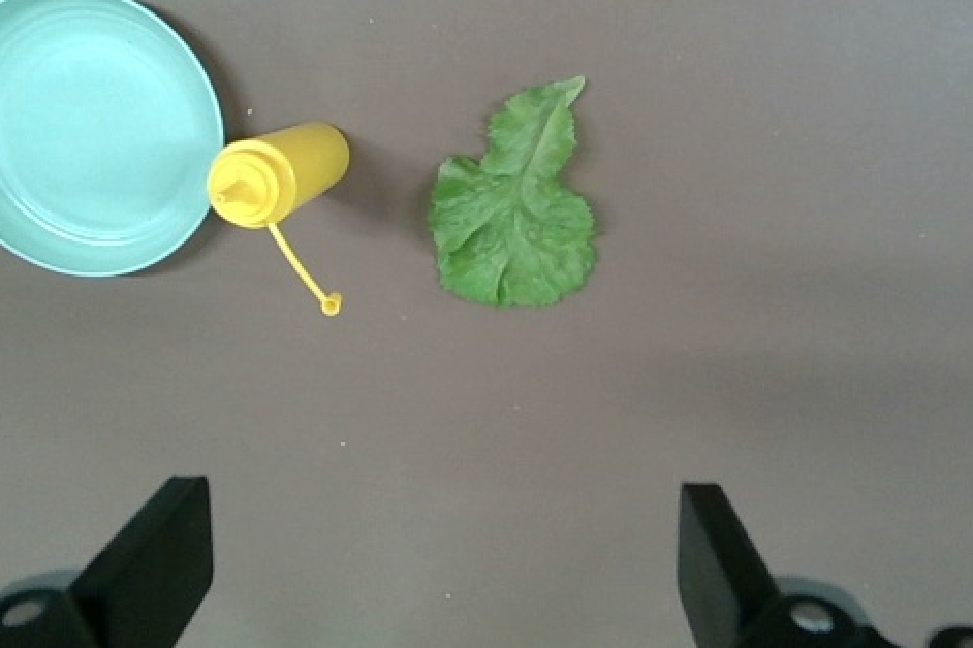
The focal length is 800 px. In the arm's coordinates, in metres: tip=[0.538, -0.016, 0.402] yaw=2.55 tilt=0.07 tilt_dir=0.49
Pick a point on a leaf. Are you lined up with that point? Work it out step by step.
Leaf: pixel (511, 228)
Going straight down, the gripper lands at: (502, 195)
Offset right in the picture ≈ 0.006 m
Offset up in the picture ≈ -0.024 m
Picture right, in the arm's axes = (cos(yaw), sin(yaw)) = (cos(2.55), sin(2.55)) = (-0.830, 0.558)
Picture up, in the arm's axes = (-sin(yaw), cos(yaw)) = (-0.558, -0.830)
Move = offset right × picture right + offset up × picture up = 0.006 × (-0.830, 0.558) + (-0.024) × (-0.558, -0.830) = (0.008, 0.023) m
New position = tip + move = (0.538, -0.016) + (0.008, 0.023) = (0.546, 0.007) m
Length of the move = √(0.008² + 0.023²) = 0.024 m
Lined up (within 0.02 m)? 0.024 ≥ 0.02, so no
